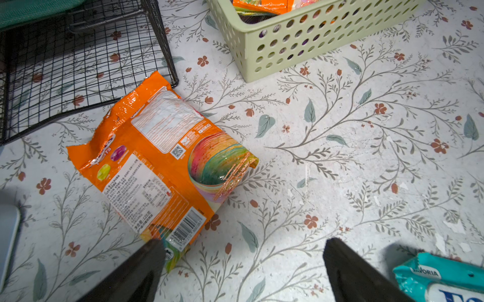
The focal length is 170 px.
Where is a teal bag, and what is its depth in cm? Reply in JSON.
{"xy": [432, 278], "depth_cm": 15.2}
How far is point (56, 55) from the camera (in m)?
0.245
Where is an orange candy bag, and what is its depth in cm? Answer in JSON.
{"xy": [165, 165], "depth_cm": 16.8}
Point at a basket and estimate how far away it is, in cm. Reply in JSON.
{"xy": [276, 43], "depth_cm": 18.0}
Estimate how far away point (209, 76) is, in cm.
23.2
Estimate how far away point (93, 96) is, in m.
0.224
